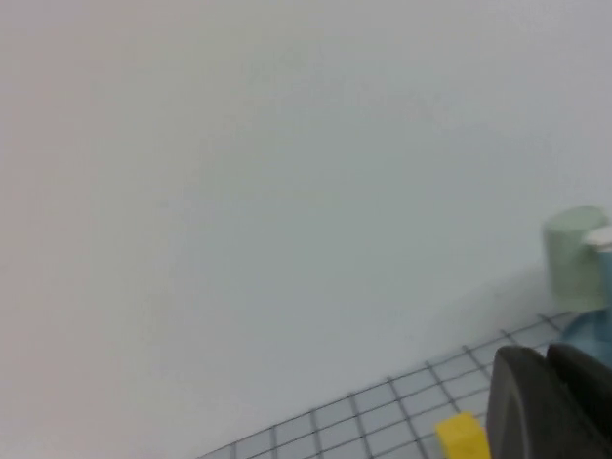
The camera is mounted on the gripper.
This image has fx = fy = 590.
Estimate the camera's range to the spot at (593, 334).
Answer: approximately 639 mm
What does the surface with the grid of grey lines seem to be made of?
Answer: White tiles
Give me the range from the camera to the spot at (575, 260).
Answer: approximately 555 mm
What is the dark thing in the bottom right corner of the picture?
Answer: It looks like part of the gripper, with dark fingers reaching into view.
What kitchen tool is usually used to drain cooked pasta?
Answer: A colander
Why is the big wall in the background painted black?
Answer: The wall isn't black; it is plain white or very pale grey.
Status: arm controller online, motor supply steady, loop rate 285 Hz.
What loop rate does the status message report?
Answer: The reported loop rate is 285 Hz.
